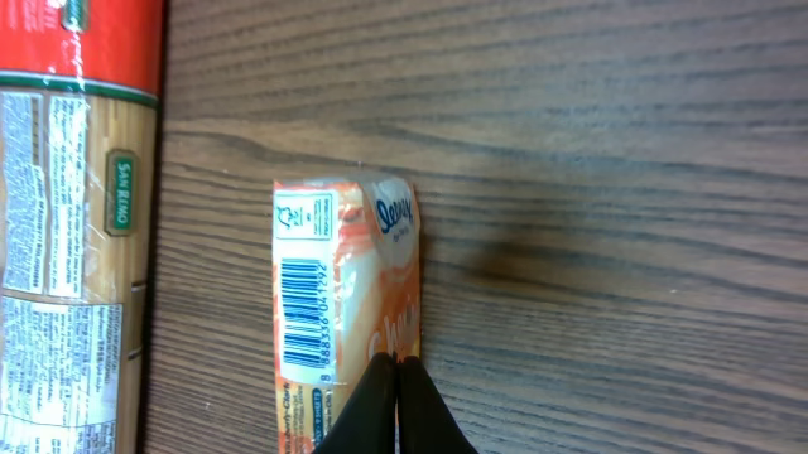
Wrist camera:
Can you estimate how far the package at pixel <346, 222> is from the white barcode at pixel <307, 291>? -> Roughly 0.7 inches.
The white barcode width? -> Probably around 0.5 inches.
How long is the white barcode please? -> I'd say 1.1 inches.
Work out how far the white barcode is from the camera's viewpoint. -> I'd say 3.7 inches.
